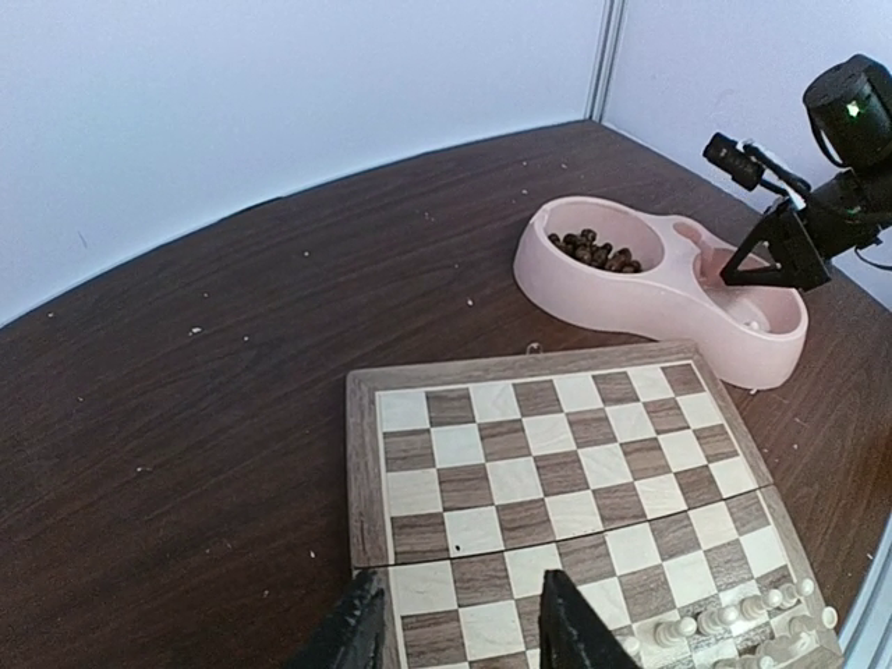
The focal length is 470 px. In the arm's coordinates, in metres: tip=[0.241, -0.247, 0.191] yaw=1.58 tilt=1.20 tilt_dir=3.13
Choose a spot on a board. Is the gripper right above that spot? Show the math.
Board: pixel (605, 466)
Spot straight below the gripper: (444, 667)
Offset right in the image ~ 0.100 m
Offset up in the image ~ 0.119 m
Image right, in the arm's axes = (cos(yaw), sin(yaw)) = (cos(1.58), sin(1.58)) = (-0.009, 1.000)
Image up, in the arm's axes = (-sin(yaw), cos(yaw)) = (-1.000, -0.009)
Move = offset right * image right + offset up * image up = 0.100 * (-0.009, 1.000) + 0.119 * (-1.000, -0.009) = (-0.120, 0.099) m
Target = tip + move = (0.241, -0.247) + (-0.120, 0.099) = (0.121, -0.148) m
Distance to move = sqrt((-0.120)**2 + 0.099**2) = 0.156 m
Lined up (within 0.02 m)? 0.156 >= 0.02, so no
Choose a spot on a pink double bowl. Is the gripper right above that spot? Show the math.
Pink double bowl: pixel (747, 331)
Spot straight below the gripper: (444, 667)
Offset right in the image ~ 0.252 m
Offset up in the image ~ 0.232 m
Image right, in the arm's axes = (cos(yaw), sin(yaw)) = (cos(1.58), sin(1.58)) = (-0.009, 1.000)
Image up, in the arm's axes = (-sin(yaw), cos(yaw)) = (-1.000, -0.009)
Move = offset right * image right + offset up * image up = 0.252 * (-0.009, 1.000) + 0.232 * (-1.000, -0.009) = (-0.234, 0.250) m
Target = tip + move = (0.241, -0.247) + (-0.234, 0.250) = (0.007, 0.003) m
Distance to move = sqrt((-0.234)**2 + 0.250**2) = 0.342 m
Lined up (within 0.02 m)? 0.342 >= 0.02, so no
